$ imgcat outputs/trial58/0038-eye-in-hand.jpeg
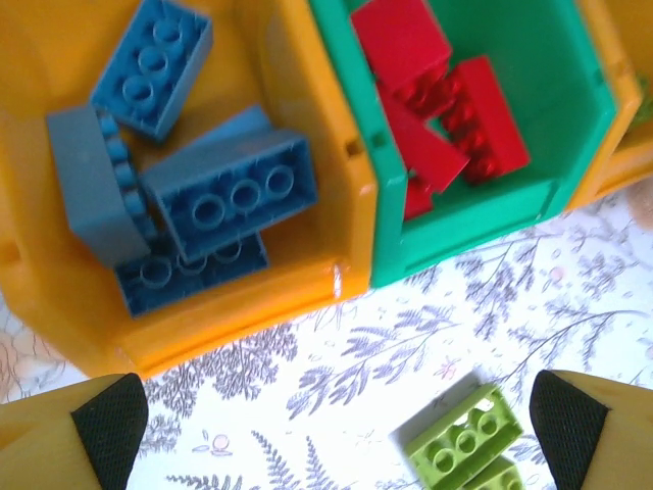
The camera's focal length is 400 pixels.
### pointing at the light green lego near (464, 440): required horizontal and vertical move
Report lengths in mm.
72 mm right, 120 mm down.

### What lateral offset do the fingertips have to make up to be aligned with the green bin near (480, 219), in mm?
72 mm right.

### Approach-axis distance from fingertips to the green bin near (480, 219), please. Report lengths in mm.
113 mm.

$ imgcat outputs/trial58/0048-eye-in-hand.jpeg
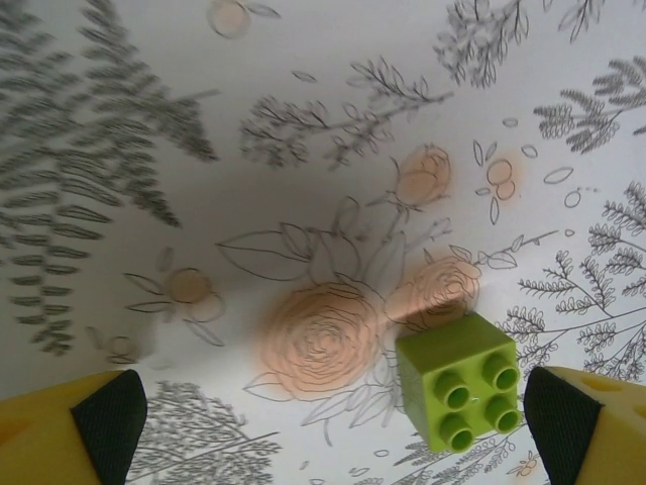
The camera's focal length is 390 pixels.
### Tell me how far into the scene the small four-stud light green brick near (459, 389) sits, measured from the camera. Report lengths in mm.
114 mm.

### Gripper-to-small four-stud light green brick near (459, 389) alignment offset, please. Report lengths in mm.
37 mm right, 16 mm down.

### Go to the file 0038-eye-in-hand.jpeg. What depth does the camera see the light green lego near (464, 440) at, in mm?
218 mm.

